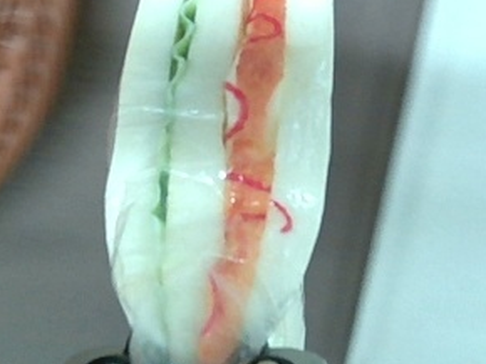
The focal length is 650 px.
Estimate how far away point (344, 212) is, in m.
0.325
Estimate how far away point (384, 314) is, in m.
0.338
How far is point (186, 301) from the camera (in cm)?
12.3
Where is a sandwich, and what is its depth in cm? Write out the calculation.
Position in the image: (223, 155)
Opposite edges: (107, 195), (320, 218)
Size in the image = √((320 - 107)² + (218 - 195)²) = 214 px
Real size ≈ 4.4 cm
Distance = focal length · real size / size in the image = 650 · 4.4 / 214 = 13.4 cm
